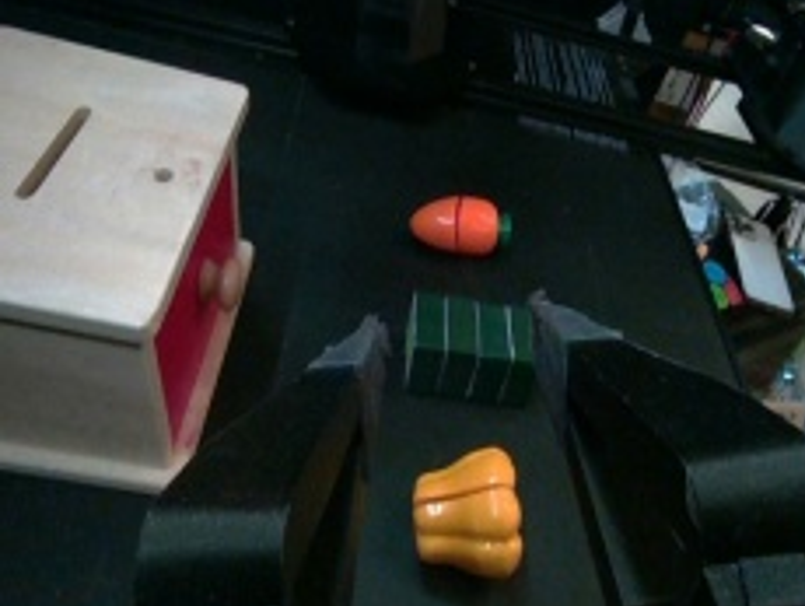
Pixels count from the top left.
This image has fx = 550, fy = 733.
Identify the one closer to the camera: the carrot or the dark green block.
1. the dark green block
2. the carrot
1.
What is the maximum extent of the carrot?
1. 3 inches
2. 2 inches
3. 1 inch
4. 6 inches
1.
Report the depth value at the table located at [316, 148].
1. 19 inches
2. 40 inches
1.
